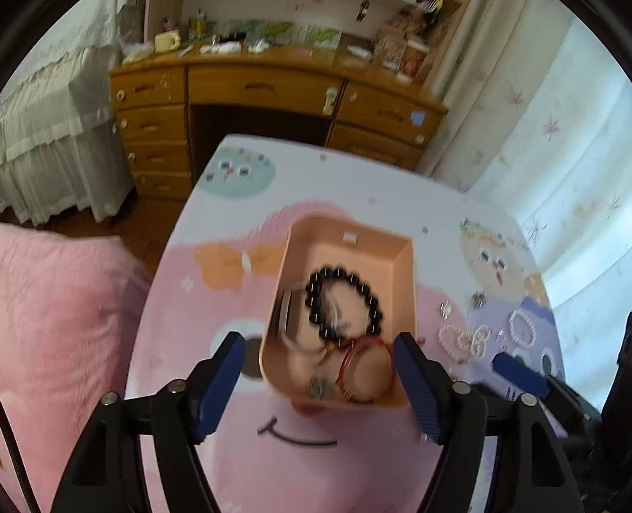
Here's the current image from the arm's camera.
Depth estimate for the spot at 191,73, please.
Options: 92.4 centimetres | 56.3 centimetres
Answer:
56.3 centimetres
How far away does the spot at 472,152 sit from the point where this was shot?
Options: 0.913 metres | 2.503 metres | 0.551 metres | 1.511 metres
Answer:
0.551 metres
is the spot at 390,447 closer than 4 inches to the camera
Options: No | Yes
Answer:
No
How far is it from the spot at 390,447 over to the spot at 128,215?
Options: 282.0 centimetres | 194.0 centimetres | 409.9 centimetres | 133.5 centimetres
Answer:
133.5 centimetres
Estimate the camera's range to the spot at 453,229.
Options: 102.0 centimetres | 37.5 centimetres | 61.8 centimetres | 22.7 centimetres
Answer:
37.5 centimetres
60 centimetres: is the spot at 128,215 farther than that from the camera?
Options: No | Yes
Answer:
Yes
